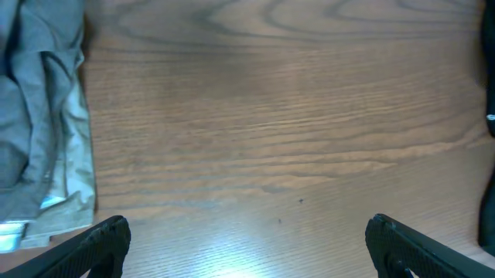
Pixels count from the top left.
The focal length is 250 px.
How far must the arm move sideways so the gripper is aligned with the grey-olive garment at pixel (47, 177)?
Options: right: 191mm | left: 191mm
Answer:
left: 191mm
how far in front of the tool tip is the grey-olive garment at pixel (47, 177), along the approach
Options: 618mm | 124mm | 362mm | 212mm
Answer:
124mm
